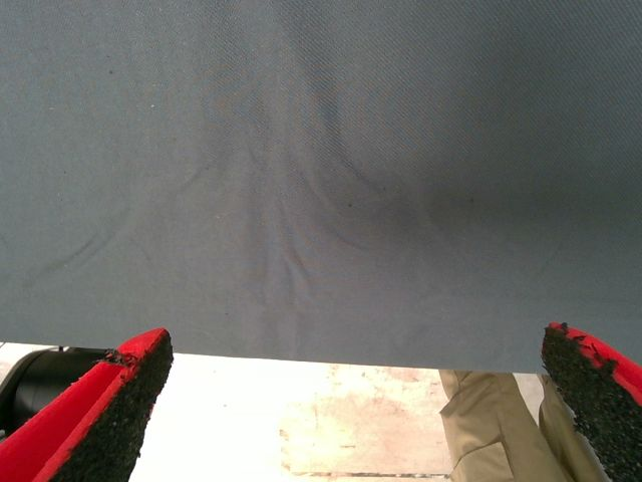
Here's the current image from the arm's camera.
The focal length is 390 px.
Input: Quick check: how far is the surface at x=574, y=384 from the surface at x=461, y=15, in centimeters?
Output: Straight line: 14 cm.
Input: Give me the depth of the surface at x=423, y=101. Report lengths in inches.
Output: It's about 7 in away.
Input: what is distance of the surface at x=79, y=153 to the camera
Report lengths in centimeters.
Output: Around 19 cm.
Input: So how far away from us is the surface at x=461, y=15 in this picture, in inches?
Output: It's 6 in away.
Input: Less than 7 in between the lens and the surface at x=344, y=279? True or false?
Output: false
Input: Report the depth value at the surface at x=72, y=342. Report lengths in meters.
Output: Roughly 0.27 m.
